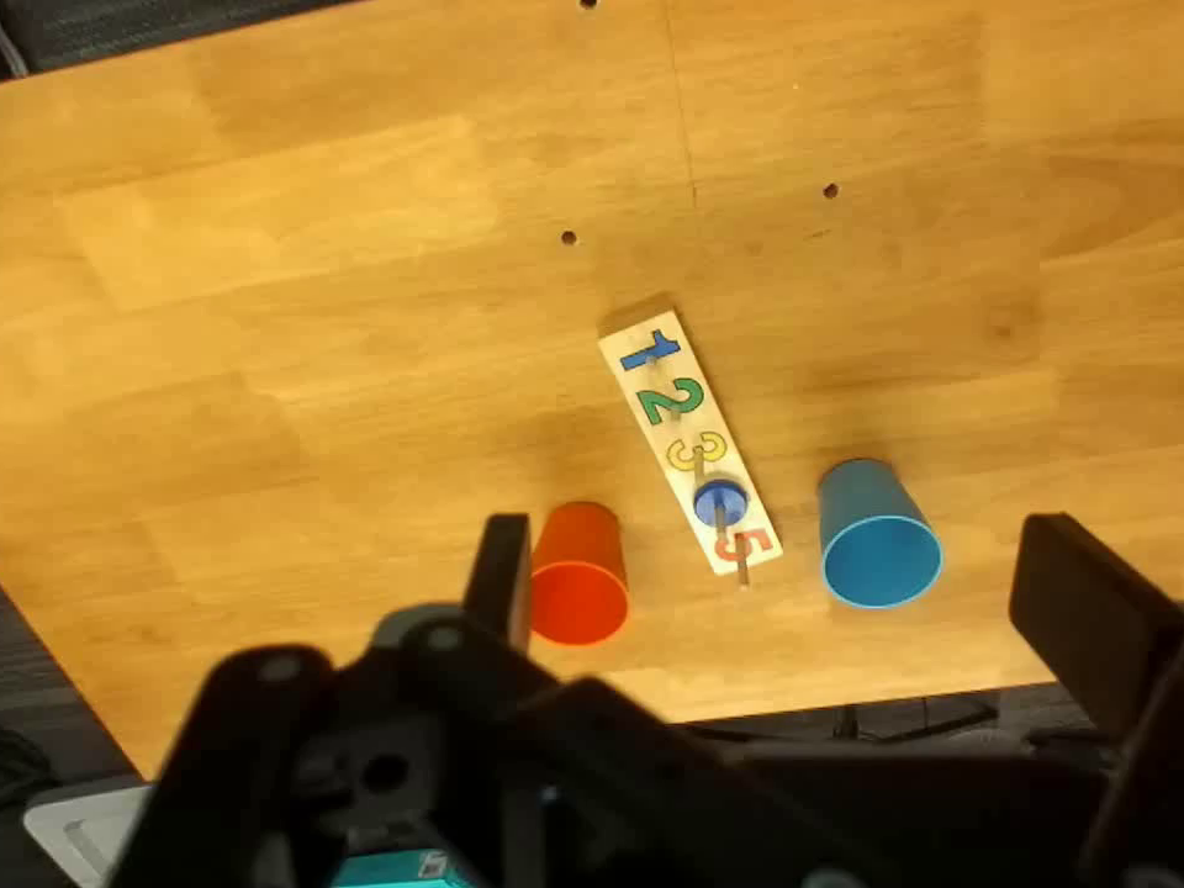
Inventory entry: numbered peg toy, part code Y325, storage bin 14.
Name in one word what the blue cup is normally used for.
Drinking
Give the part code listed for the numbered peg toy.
Y325
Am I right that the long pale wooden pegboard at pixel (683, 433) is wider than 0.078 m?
No
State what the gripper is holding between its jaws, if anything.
Nothing
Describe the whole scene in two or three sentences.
A wooden tabletop is seen from above, with a robot gripper's dark jaws in the foreground. On the table are a red-orange cup, a blue cup, and between them a narrow wooden board with colourful numbers, pegs and a blue disc. Some dark and pale items are visible beyond the table's edges.
